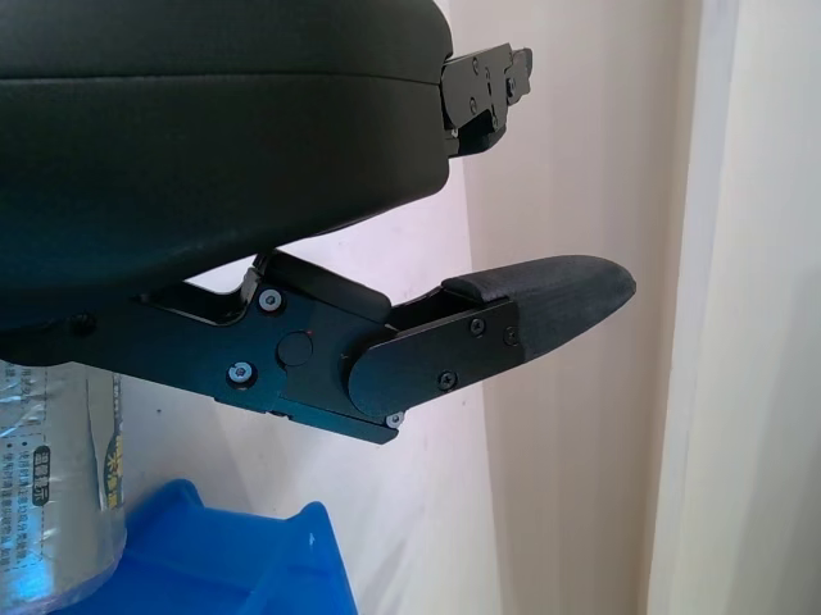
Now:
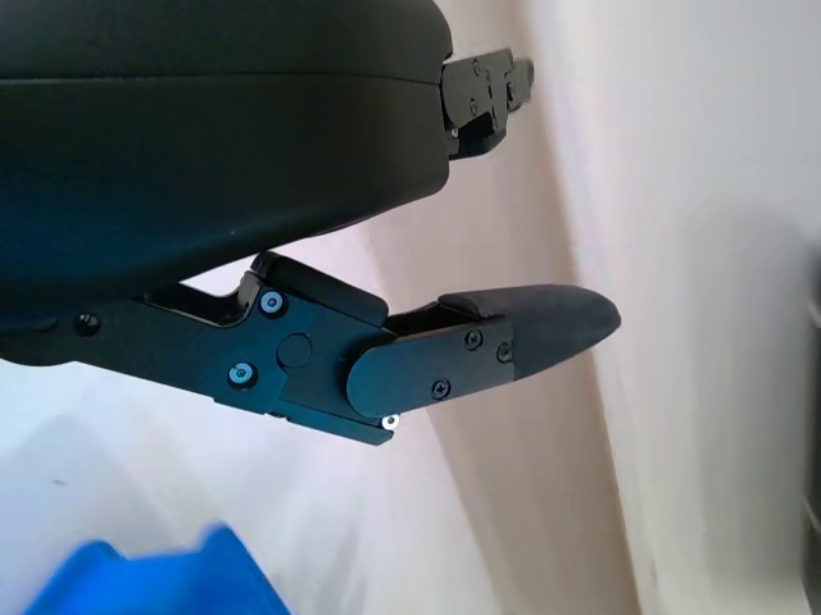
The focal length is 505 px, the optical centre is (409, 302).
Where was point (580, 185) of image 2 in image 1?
[701, 196]
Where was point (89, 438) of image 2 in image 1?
hidden
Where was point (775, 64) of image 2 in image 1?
out of view
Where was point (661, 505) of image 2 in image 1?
[699, 545]
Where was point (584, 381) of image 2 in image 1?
[651, 402]
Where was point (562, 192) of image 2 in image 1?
[679, 201]
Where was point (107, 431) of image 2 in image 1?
hidden
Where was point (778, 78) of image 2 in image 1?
out of view
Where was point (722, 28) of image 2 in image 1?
out of view
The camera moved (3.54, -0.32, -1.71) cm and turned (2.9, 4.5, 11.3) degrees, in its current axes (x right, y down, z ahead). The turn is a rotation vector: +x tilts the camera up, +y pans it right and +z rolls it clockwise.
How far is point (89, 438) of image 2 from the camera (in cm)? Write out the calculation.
Same point in image 1: hidden, so can't triangulate
Estimated depth ≈ 19.8 cm
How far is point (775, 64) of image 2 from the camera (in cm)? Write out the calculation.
Same point in image 1: out of view, so can't triangulate
Estimated depth ≈ 39.6 cm
